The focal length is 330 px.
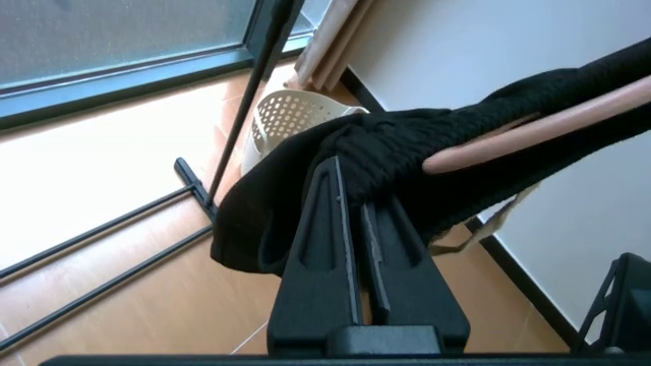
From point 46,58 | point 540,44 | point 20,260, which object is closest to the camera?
point 20,260

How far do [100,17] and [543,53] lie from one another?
1.525m

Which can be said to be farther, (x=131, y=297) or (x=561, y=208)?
(x=561, y=208)

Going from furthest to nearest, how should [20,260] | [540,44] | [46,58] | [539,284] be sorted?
[539,284]
[540,44]
[46,58]
[20,260]

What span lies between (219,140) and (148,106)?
289mm

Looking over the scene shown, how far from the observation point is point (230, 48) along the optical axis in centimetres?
154.5

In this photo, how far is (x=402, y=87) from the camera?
167.1 cm

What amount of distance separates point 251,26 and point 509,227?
1.506 m

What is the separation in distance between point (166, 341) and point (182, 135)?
717mm

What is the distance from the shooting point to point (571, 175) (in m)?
1.306

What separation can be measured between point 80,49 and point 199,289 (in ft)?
2.842

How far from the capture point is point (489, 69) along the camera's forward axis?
1.364m

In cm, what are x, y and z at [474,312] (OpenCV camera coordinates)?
(68.3, 58.0, 146.6)

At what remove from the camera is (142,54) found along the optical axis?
1256 mm

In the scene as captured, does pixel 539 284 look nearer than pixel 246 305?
No

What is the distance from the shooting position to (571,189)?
1.329 meters

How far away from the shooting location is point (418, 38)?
1511 millimetres

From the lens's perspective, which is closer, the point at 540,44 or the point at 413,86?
the point at 540,44

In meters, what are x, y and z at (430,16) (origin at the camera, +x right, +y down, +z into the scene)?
(0.475, -0.720, 1.431)

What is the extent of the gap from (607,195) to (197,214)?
5.003 ft

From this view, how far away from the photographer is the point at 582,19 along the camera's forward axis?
3.638 ft

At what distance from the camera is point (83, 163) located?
1059 millimetres

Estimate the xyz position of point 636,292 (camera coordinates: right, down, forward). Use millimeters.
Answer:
(406, 142, 423)
